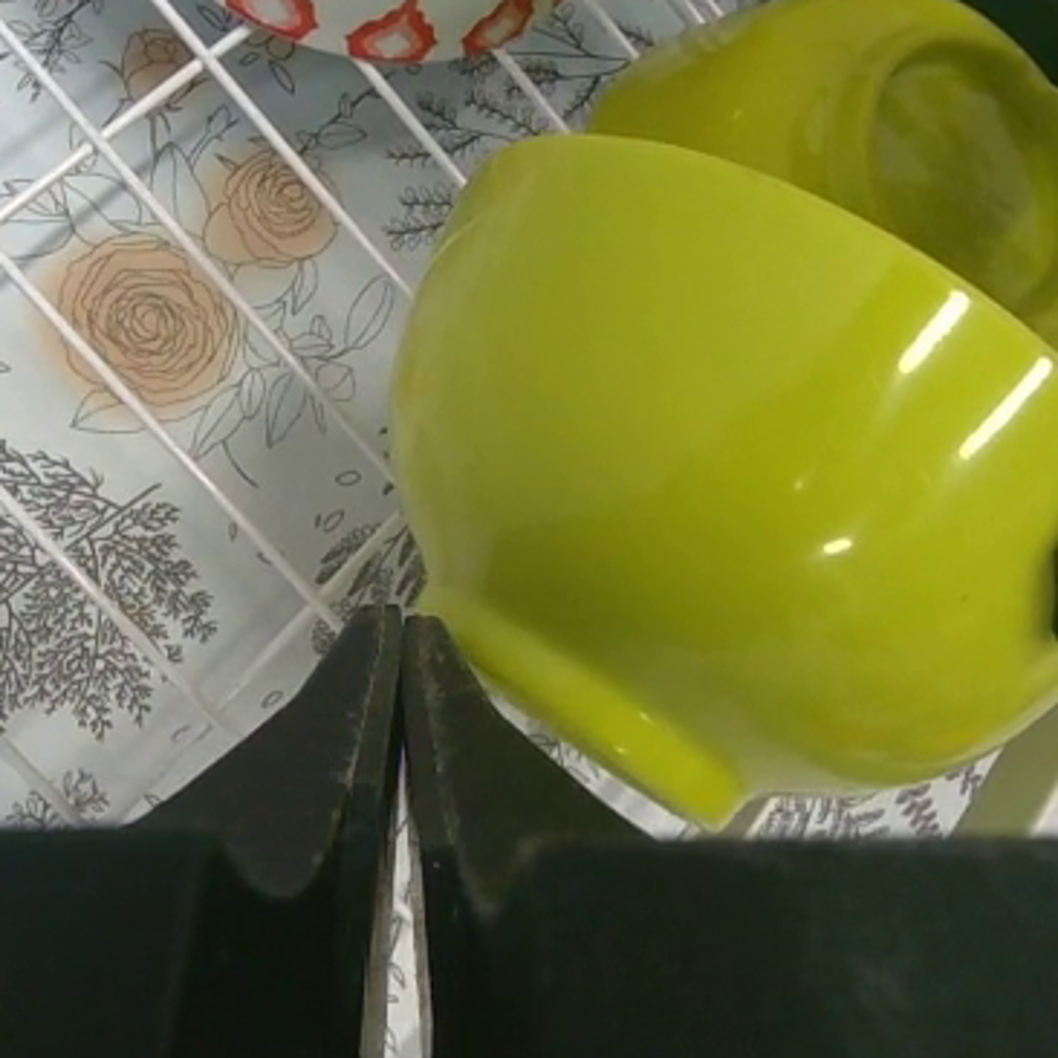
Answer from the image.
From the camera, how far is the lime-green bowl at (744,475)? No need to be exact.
12 centimeters
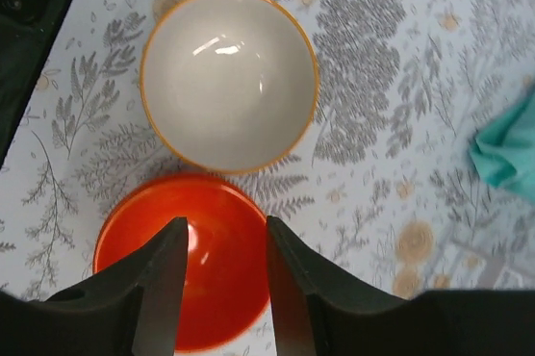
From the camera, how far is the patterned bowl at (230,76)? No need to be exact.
28 centimeters
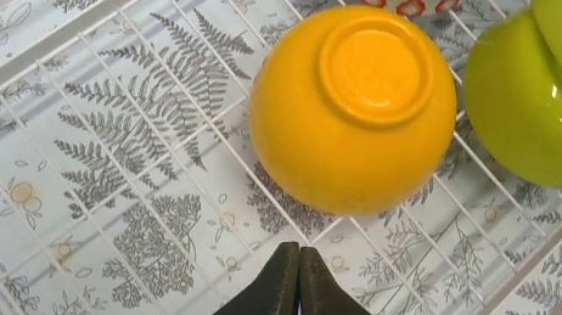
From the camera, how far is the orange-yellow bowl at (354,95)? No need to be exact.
20 centimeters
